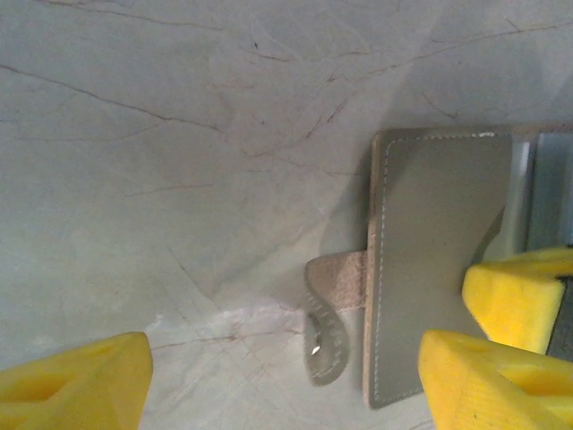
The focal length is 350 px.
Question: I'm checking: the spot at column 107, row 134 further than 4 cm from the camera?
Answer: Yes.

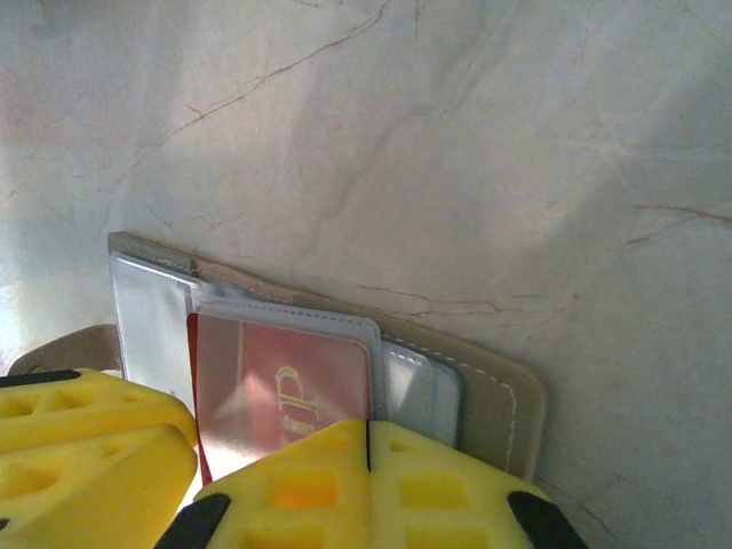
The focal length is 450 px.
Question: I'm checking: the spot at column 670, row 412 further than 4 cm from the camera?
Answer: Yes.

